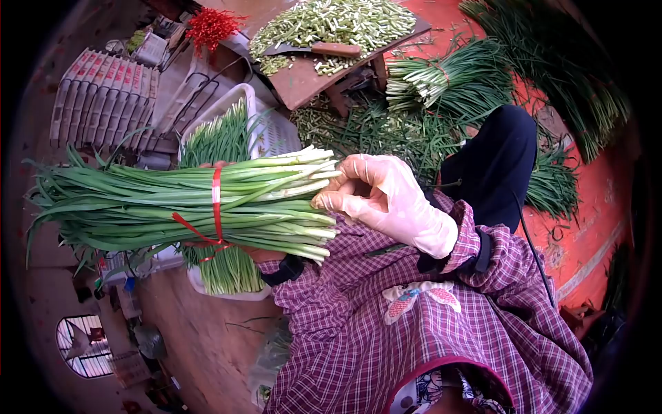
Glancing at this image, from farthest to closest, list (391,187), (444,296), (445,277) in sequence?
1. (445,277)
2. (444,296)
3. (391,187)

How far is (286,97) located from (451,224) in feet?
1.41

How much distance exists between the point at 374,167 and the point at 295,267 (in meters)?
0.19

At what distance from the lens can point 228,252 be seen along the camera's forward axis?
1.819 feet

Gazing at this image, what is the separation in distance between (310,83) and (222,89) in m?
0.73

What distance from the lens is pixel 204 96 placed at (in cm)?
81.9

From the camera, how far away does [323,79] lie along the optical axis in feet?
1.34

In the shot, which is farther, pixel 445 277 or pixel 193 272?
pixel 193 272

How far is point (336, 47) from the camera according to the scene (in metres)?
0.36

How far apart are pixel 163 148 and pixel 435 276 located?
1879 millimetres

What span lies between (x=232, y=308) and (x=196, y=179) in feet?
3.96

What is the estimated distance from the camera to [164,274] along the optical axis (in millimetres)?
1663

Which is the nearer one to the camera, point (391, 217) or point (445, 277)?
point (391, 217)

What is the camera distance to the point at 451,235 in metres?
0.18

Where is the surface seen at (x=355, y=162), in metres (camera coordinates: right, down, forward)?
(0.030, -0.047, 0.204)

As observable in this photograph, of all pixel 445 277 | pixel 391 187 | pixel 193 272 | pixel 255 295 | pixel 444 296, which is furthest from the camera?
pixel 193 272

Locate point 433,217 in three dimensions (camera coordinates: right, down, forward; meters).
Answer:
(0.109, 0.008, 0.193)

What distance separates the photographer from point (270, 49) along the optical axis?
455mm

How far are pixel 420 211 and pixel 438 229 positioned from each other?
30mm

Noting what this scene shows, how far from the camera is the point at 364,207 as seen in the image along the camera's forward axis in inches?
7.73

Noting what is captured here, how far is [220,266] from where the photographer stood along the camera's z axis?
22.29 inches

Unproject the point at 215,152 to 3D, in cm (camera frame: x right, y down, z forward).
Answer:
(-35.2, -18.1, 59.9)

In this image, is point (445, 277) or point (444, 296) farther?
point (445, 277)
